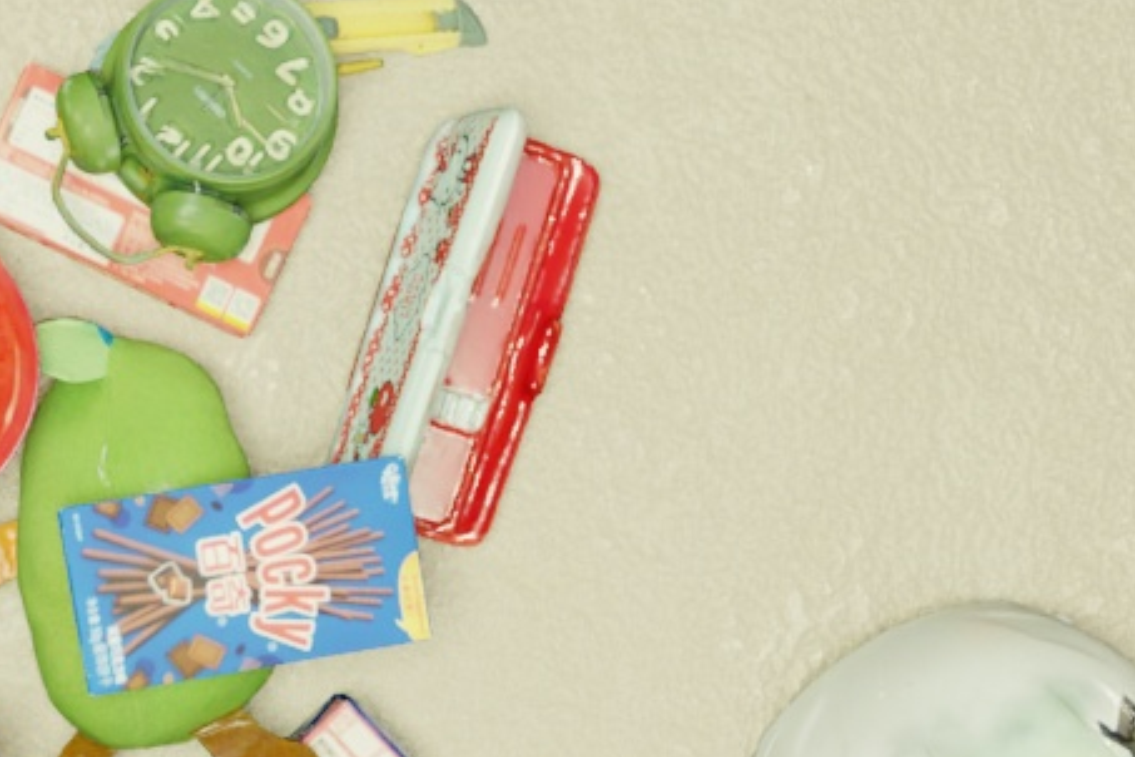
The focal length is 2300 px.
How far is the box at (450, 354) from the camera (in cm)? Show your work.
Opposite edges: (547, 143), (420, 534)
True span ≈ 19.5 cm
Span in pixels = √((547 - 420)² + (534 - 143)²) = 411 px
Distance = focal length × true span / span in pixels = 2300 × 19.5 / 411 = 109.1 cm
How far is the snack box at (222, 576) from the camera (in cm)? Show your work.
Opposite edges: (71, 600), (418, 545)
True span ≈ 15.7 cm
Span in pixels = √((418 - 71)² + (600 - 545)²) = 351 px
Distance = focal length × true span / span in pixels = 2300 × 15.7 / 351 = 102.9 cm
